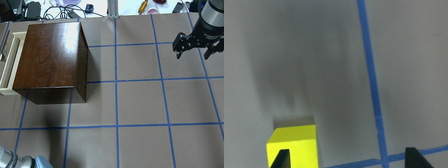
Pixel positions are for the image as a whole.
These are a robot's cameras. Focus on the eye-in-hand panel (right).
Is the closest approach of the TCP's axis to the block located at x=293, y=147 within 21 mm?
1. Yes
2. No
2. No
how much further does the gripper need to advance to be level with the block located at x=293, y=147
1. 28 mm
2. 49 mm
1. 28 mm
